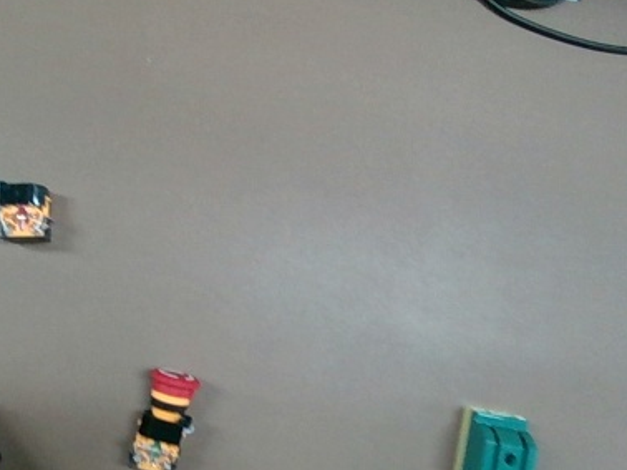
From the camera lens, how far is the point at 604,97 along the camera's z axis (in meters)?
0.574

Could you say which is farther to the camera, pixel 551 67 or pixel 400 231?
pixel 551 67

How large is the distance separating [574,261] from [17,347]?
0.454 m

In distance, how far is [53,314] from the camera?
47.9cm

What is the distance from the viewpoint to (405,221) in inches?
20.99

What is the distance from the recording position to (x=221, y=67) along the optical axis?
0.525m

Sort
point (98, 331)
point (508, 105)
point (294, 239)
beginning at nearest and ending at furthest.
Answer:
1. point (98, 331)
2. point (294, 239)
3. point (508, 105)

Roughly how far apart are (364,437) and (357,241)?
0.156 m

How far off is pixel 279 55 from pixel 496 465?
358mm

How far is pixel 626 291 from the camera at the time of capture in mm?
556

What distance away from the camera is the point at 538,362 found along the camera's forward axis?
53.6 cm

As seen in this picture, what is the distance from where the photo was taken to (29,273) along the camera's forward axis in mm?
480

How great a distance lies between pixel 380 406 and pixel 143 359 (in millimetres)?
191

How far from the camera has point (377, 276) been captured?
1.718ft

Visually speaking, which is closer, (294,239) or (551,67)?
(294,239)

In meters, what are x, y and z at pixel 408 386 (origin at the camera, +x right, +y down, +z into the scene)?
(0.075, 0.121, 0.516)

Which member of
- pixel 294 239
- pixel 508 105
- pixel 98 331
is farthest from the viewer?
pixel 508 105

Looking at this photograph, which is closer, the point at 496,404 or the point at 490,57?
the point at 496,404

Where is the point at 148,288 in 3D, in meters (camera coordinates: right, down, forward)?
(-0.130, 0.042, 0.493)

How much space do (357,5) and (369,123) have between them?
0.326ft

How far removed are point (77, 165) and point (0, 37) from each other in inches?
4.73

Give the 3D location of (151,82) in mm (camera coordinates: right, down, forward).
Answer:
(-130, -122, 514)

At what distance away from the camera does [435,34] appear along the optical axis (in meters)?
0.557
